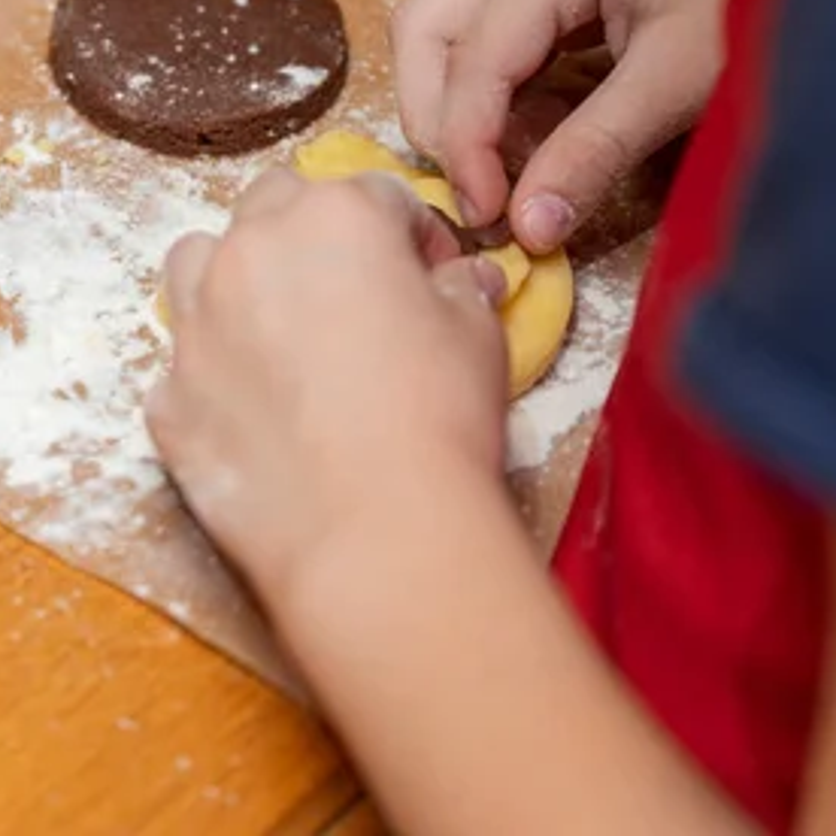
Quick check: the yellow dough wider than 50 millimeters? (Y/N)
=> Y
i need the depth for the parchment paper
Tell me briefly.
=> It's roughly 994 millimeters from the lens.
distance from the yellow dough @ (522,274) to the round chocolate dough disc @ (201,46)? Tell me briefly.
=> Approximately 134 millimeters.
